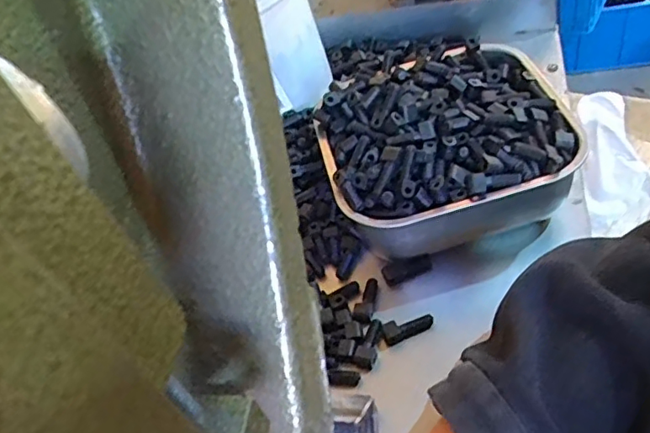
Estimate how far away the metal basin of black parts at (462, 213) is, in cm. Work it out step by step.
Endpoints: (347, 217), (565, 100)
Real size ≈ 19.1 cm
Size in the image = √((565 - 347)² + (217 - 100)²) = 247 px
Focal length ≈ 580 px
Depth = focal length × real size / size in the image = 580 × 19.1 / 247 = 44.9 cm
